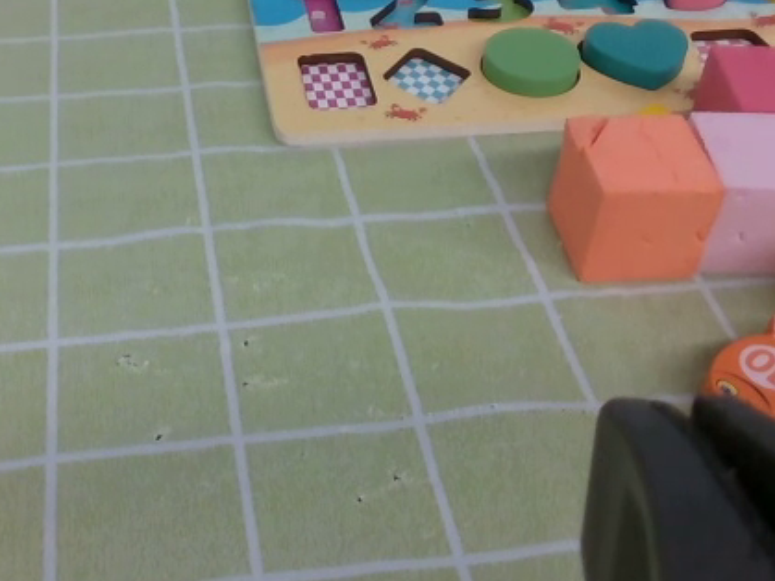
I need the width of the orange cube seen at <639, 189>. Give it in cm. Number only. 5.1
